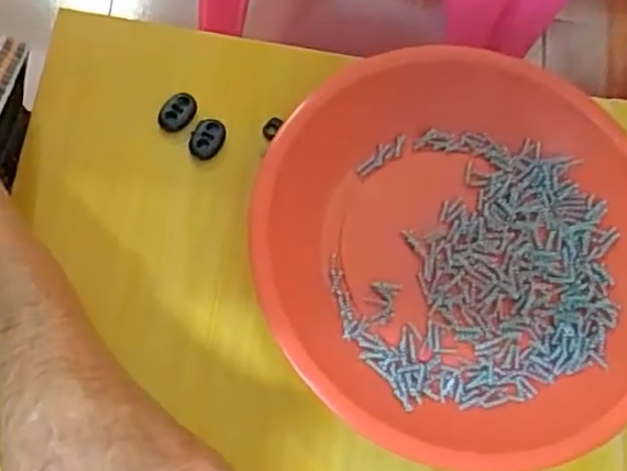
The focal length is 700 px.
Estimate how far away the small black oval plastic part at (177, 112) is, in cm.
34.4
